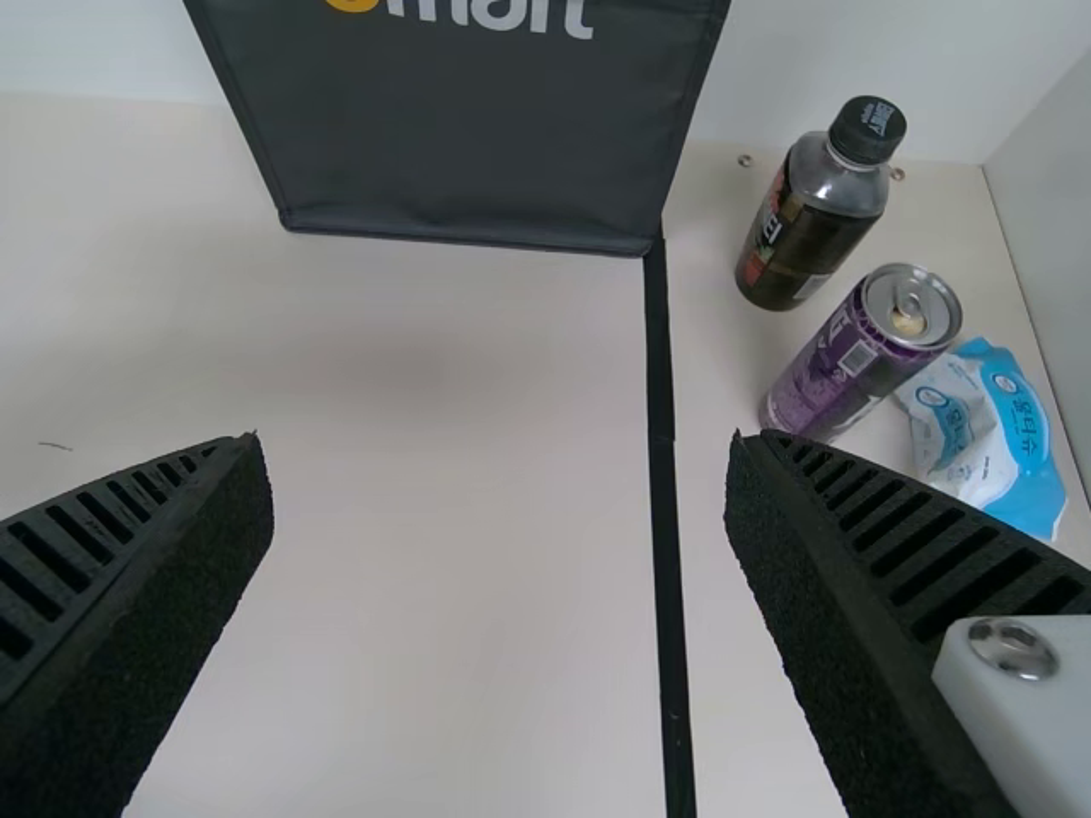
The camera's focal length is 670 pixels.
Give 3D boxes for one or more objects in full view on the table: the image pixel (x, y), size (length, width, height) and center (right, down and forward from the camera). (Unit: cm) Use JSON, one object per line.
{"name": "purple beverage can", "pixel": [897, 319], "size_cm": [5.6, 5.3, 15.2], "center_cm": [18.7, -2.1, 42.0]}
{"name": "dark plastic bottle", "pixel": [831, 188], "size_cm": [6.5, 4.8, 16.5], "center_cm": [18.2, -12.9, 46.4]}

